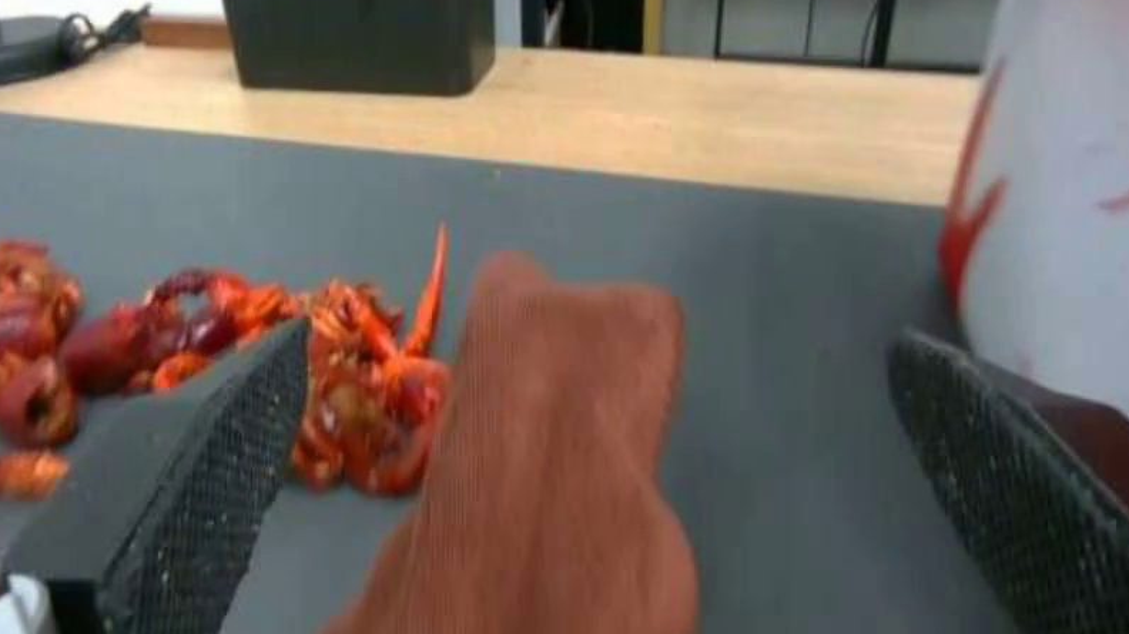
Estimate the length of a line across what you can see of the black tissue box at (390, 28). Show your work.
True span ≈ 23.9 cm
Endpoints: (228, 28), (492, 28)
Apparent span = 492 − 228 = 264 px
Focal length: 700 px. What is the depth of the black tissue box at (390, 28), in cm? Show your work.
Distance = focal length × true span ÷ apparent span = 700 × 23.9 ÷ 264 = 63.4 cm
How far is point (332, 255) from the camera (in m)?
0.391
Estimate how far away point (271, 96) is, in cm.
63.0
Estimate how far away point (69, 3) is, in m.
0.887
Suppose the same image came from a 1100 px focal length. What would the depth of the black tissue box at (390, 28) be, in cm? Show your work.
Distance = focal length × true span ÷ apparent span = 1100 × 23.9 ÷ 264 = 99.6 cm
